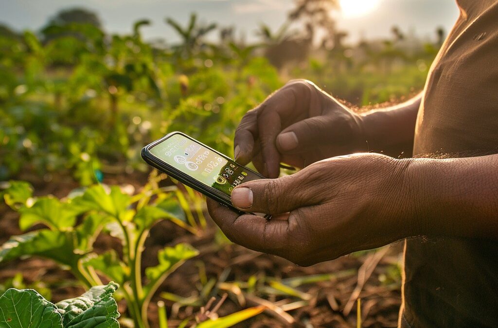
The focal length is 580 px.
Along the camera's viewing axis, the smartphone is 50 centimeters out.
